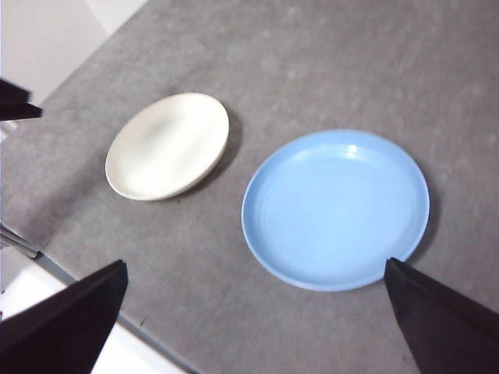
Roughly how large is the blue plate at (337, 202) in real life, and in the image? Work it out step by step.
Actual size ≈ 19.7 cm
Opposite edges: (242, 210), (429, 210)
Apparent size = 429 − 242 = 187 px
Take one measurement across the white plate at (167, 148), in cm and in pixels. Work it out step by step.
Actual size ≈ 19.7 cm
Opposite edges: (110, 184), (226, 111)
Apparent size = √((226 − 110)² + (184 − 111)²) = 137 px
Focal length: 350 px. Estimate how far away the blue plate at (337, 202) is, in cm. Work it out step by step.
Depth = focal length × actual size / apparent size = 350 × 19.7 / 187 = 36.9 cm
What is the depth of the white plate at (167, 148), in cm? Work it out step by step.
Depth = focal length × actual size / apparent size = 350 × 19.7 / 137 = 50.3 cm
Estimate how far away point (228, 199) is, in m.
0.458
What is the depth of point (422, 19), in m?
0.527
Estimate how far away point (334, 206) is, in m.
0.397
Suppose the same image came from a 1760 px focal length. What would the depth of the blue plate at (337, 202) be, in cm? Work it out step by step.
Depth = focal length × actual size / apparent size = 1760 × 19.7 / 187 = 185.4 cm
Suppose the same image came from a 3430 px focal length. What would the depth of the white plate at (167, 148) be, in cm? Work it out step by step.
Depth = focal length × actual size / apparent size = 3430 × 19.7 / 137 = 493.2 cm
